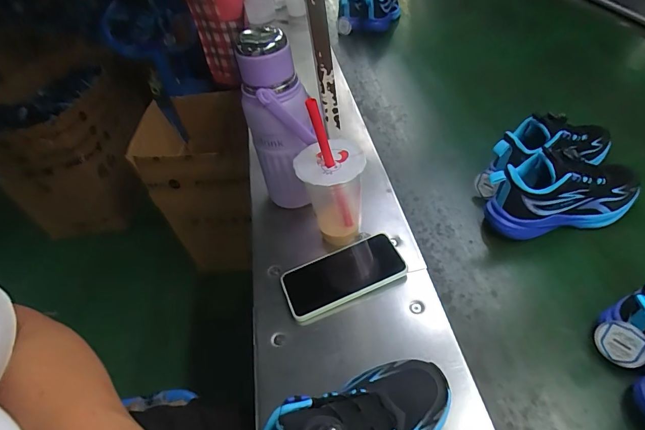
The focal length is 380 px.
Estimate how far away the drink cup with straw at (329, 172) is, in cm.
49.3
